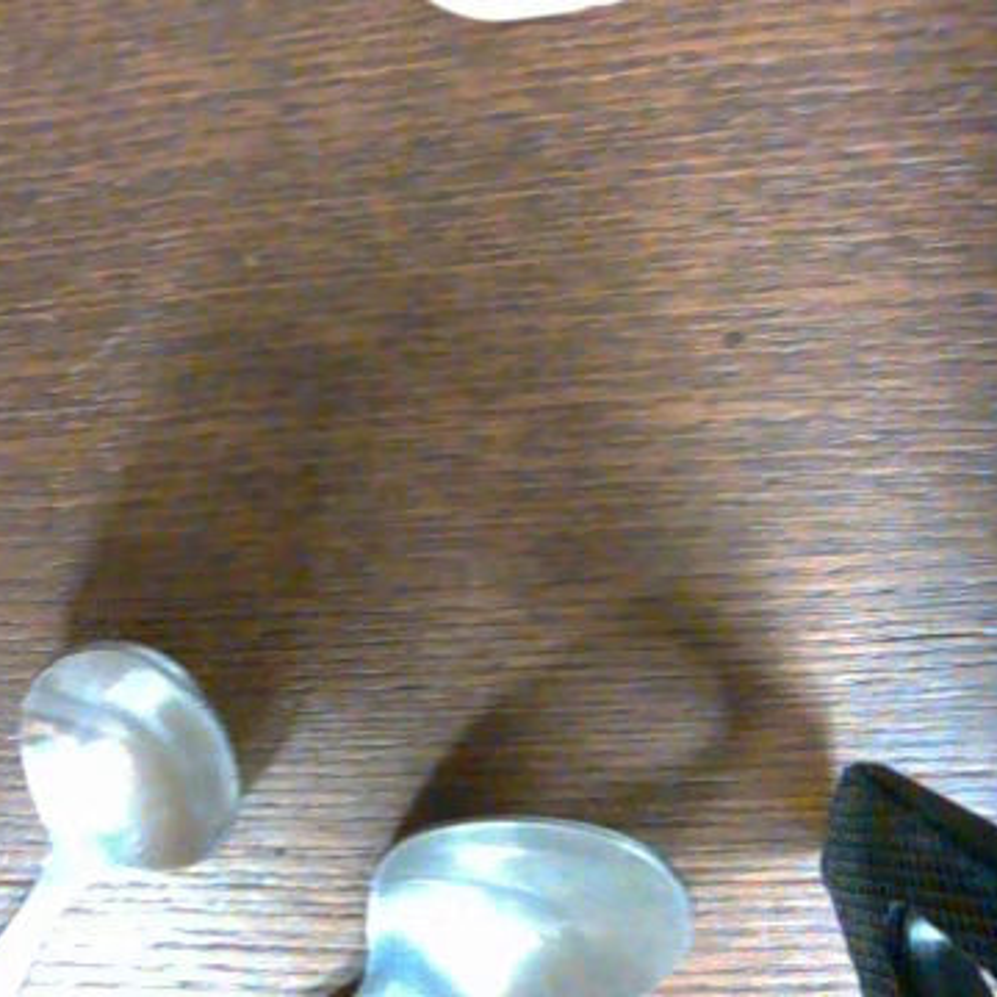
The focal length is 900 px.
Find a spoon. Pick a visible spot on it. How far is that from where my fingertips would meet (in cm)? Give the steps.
Where the fingertips would meet: pixel (401, 819), depth ~ 9.5 cm
Spoon: pixel (527, 904), depth ~ 9.3 cm
Forward = object depth - fingertip depth = 9.3 - 9.5 = -0.2 cm
Right of the fingertips ~ 1.3 cm
Down from the fingertips ~ 0.8 cm
Straight-line distance = sqrt(forward**2 + right**2 + down**2) = sqrt((-0.2)**2 + 1.3**2 + 0.8**2) = 1.5 cm
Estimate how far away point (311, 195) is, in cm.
9.7
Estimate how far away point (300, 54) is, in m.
0.096
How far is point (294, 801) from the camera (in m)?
0.107
